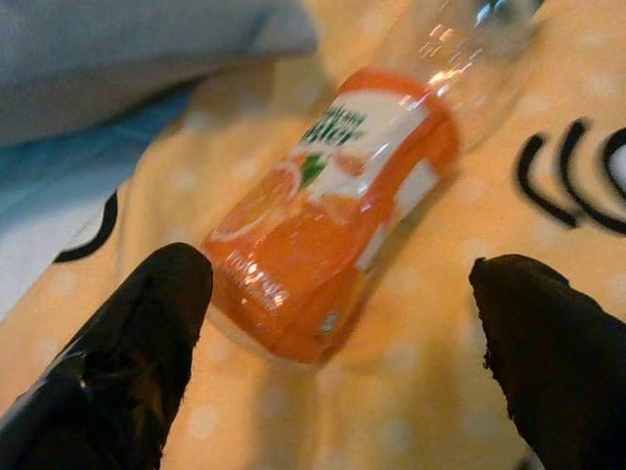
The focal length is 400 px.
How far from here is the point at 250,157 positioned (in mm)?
179

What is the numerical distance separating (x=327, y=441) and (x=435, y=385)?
0.043 metres

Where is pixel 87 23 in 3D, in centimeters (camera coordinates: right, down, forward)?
(-7.4, -6.8, 12.9)

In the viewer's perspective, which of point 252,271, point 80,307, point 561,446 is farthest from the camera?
point 80,307

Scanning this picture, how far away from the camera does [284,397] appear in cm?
14.8

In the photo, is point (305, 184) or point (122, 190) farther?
point (122, 190)

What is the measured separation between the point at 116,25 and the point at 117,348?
0.116m

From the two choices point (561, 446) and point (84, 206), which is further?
point (84, 206)

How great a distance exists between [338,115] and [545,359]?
0.107 m

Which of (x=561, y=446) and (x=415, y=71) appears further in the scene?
(x=415, y=71)

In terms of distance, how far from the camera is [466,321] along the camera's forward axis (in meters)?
0.142

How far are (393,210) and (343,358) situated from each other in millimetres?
59

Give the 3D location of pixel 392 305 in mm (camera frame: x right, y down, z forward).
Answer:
(30, 28, 149)

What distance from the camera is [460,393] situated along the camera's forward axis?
0.447 ft

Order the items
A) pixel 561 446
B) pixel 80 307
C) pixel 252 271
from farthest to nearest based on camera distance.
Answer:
pixel 80 307 > pixel 252 271 > pixel 561 446

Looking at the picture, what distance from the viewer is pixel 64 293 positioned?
0.166m

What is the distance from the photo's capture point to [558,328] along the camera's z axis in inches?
2.81

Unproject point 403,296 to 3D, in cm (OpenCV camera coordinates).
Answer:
(3.4, 2.4, 14.9)

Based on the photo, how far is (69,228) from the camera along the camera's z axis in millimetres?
191

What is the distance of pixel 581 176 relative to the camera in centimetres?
15.5

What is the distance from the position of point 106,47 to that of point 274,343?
0.114 metres

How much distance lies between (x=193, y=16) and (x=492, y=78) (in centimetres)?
12.5

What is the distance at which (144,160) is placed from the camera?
187mm
